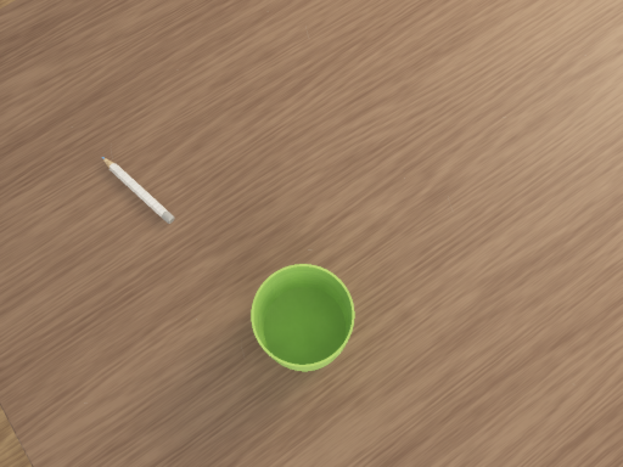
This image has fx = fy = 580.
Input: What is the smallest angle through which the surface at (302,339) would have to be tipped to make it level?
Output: around 0°
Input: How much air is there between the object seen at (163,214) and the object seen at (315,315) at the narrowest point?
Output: around 0.128 m
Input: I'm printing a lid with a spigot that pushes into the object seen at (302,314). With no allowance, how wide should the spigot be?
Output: around 0.080 m
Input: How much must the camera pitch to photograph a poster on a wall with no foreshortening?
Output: around 73°
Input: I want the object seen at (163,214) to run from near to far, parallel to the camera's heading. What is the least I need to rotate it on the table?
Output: around 46°
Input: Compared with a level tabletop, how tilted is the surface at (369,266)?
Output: around 0°
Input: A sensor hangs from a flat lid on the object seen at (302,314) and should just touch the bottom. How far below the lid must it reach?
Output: around 0.074 m
